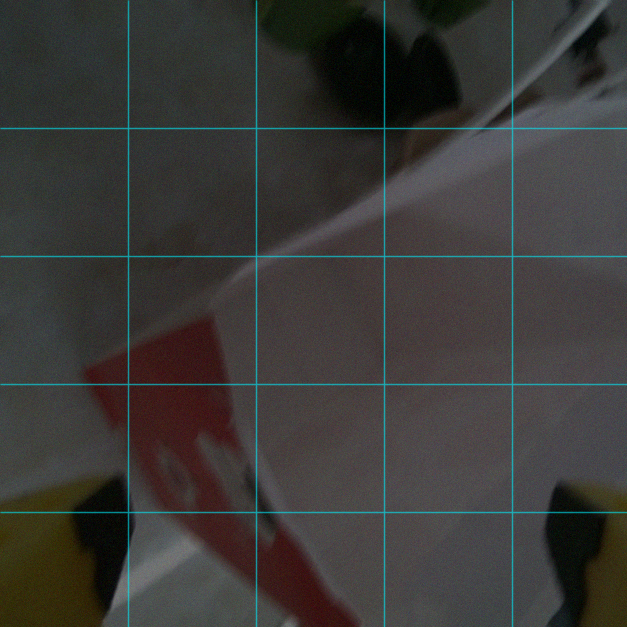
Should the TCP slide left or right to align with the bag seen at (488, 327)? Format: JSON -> {"value": "right"}
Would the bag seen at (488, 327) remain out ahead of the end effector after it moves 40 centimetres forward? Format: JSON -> {"value": false}
